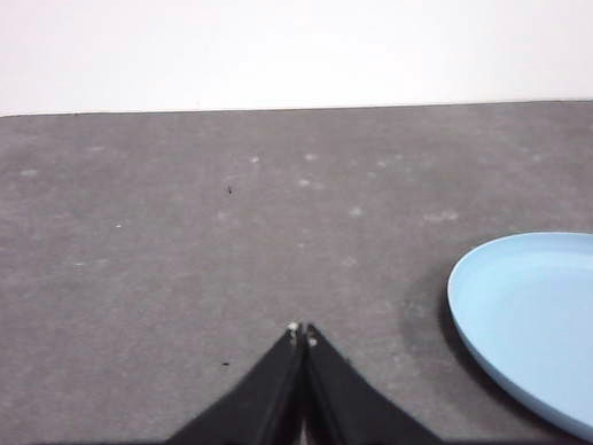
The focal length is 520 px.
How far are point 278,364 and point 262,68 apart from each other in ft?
2.23

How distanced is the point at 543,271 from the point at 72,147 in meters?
0.53

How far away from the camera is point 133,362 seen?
1.006 ft

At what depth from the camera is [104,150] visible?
0.62m

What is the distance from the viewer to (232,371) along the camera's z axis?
0.988ft

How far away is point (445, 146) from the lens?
63.6 cm

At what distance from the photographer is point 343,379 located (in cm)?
9.9

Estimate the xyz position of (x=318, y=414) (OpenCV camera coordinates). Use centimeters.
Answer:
(0.4, 3.6, 9.7)

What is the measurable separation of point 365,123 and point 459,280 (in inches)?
16.04

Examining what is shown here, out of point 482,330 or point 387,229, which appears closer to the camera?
point 482,330

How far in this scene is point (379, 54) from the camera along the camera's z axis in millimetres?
746

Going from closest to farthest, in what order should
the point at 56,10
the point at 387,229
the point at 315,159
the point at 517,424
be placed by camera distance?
1. the point at 517,424
2. the point at 387,229
3. the point at 315,159
4. the point at 56,10

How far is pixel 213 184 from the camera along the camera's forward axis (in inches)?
21.03

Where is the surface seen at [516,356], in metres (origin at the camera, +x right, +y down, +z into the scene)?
(0.131, 0.080, 0.308)

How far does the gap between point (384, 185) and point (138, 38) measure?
40.2 cm

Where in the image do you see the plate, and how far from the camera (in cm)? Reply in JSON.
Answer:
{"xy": [569, 334], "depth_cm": 32.4}

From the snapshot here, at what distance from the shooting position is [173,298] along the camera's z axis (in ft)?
1.19

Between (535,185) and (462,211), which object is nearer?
(462,211)
